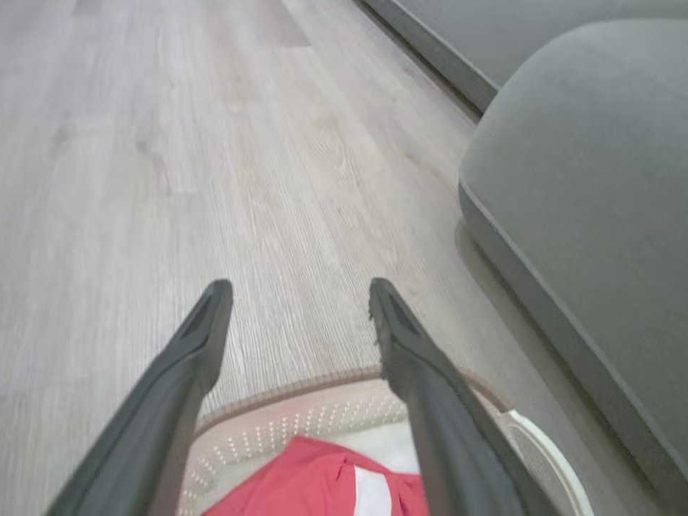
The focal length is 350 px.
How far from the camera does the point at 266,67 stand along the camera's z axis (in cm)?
92.8

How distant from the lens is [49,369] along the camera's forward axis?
0.39m

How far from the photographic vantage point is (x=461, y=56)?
850mm

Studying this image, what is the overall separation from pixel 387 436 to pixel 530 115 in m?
0.40

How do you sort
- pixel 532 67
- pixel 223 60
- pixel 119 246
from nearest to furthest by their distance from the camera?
1. pixel 532 67
2. pixel 119 246
3. pixel 223 60

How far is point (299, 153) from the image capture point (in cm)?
71.9

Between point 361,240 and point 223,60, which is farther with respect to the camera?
point 223,60

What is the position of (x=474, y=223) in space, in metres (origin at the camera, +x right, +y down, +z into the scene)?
(0.193, -0.052, 0.544)

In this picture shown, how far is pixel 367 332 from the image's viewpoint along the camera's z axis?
0.50 m

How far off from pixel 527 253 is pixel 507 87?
217 mm

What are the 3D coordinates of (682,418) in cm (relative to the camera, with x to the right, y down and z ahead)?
(30.1, 14.3, 32.5)

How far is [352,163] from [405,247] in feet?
0.76

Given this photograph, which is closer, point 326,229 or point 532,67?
point 532,67

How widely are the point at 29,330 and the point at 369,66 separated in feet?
3.31

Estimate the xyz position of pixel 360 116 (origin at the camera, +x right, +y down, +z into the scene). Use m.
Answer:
(0.037, -0.339, 0.834)

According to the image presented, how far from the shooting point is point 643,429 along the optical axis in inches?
14.21

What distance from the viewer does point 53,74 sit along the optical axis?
77.7cm

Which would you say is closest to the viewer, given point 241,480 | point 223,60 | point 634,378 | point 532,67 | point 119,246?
point 241,480

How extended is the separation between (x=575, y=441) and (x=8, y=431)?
66.5 centimetres

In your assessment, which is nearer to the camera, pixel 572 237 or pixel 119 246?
pixel 572 237

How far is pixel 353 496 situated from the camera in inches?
12.13

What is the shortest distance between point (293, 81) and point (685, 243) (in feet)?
2.81

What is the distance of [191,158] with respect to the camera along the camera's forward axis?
659mm
